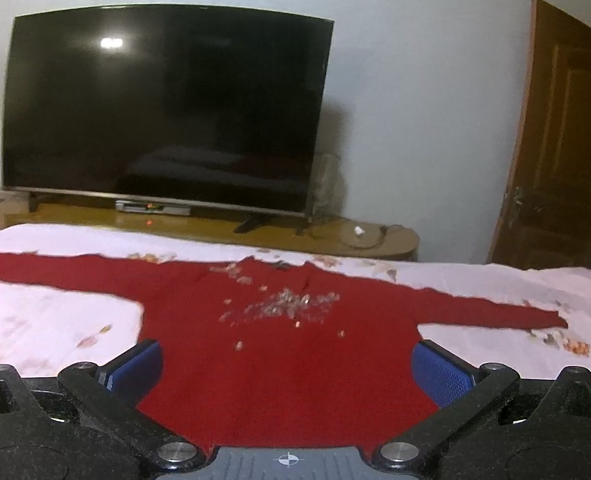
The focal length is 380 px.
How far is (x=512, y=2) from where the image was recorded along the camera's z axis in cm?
131.3

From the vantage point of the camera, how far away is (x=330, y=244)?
127.8 centimetres

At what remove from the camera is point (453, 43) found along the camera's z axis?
1.393 metres

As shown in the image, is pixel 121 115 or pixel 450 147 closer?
pixel 121 115

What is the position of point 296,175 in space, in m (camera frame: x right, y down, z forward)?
(0.002, -0.219, 1.298)

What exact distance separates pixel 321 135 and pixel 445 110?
21.90 inches

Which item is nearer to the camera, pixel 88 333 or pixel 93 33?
pixel 88 333

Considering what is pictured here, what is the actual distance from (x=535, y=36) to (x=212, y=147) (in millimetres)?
1464

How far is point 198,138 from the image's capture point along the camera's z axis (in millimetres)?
1224

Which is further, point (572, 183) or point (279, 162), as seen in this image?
point (572, 183)

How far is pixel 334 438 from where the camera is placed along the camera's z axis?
1.204ft

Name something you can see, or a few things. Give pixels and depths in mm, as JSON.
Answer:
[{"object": "large dark flat-screen television", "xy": [167, 109], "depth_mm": 1178}, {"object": "open brown panelled wooden door", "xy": [567, 140], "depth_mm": 1407}, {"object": "red knitted long-sleeved sweater", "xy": [269, 358], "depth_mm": 495}]

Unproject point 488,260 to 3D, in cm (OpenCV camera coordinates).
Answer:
(91.6, 9.3, 165.4)

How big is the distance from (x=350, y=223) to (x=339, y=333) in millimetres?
993

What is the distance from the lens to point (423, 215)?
1.646m

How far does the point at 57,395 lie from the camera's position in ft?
0.255

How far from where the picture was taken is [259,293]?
2.209ft

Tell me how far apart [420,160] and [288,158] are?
2.066 ft
